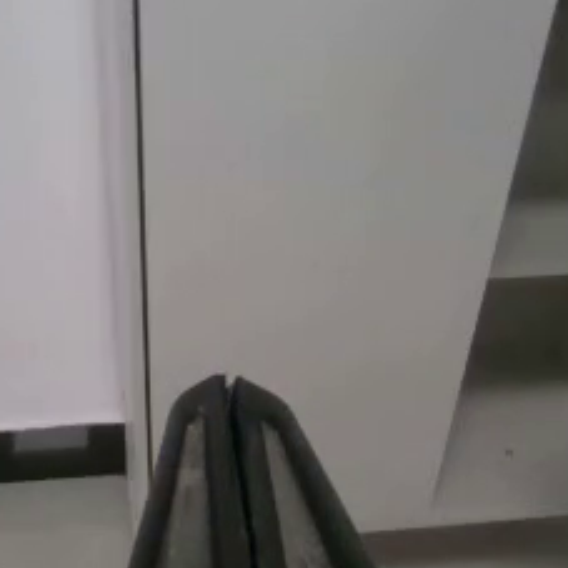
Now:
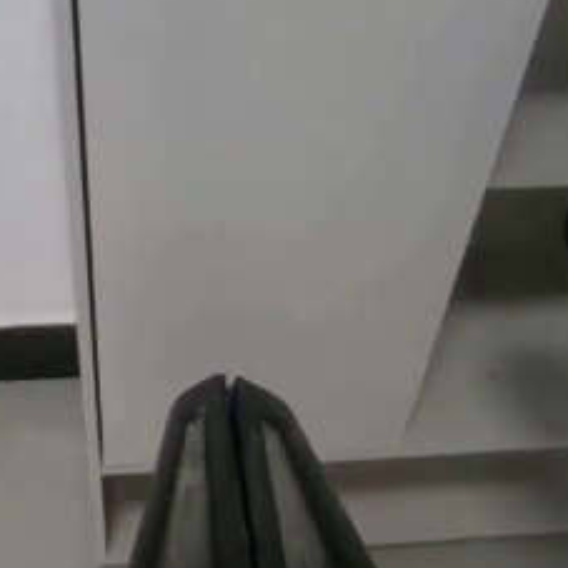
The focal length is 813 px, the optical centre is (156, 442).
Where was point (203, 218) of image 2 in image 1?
[247, 308]
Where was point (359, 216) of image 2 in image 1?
[381, 303]
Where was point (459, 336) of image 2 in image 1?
[475, 419]
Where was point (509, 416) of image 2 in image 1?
[527, 488]
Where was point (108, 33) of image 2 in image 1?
[169, 156]
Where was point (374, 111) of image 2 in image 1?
[390, 213]
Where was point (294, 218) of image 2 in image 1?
[325, 307]
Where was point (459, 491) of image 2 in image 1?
[485, 566]
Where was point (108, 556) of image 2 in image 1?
out of view
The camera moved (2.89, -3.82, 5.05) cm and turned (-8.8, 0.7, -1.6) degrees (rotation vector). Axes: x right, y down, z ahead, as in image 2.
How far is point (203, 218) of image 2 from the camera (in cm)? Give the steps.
Match in image 1: (247, 308)
Lens distortion: small
Corrected for the turn = (247, 308) rotated by (8.8, -0.7, 1.6) degrees = (246, 178)
Disparity in x = 246 - 203 = 43 px
Pixels from centre = 246 - 156 = 90 px
Depth = (focal length * move right - pixels from centre * move ahead) / disparity = (813 * 2.89 - 90 * 5.05) / 43 = (2349.57 - 454.5) / 43 = 1895.07 / 43 = 44.1 cm
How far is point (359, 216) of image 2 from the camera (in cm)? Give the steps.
Match in image 1: (381, 303)
Lens distortion: small
Corrected for the turn = (381, 303) rotated by (8.8, -0.7, 1.6) degrees = (385, 177)
Disparity in y = 177 - 216 = -39 px
Pixels from centre = 177 - 442 = -265 px
Depth = (focal length * move down - pixels from centre * move ahead) / disparity = (813 * (-3.82) - (-265) * 5.05) / (-39) = (-3105.66 - (-1338.25)) / (-39) = -1767.41 / (-39) = 45.3 cm
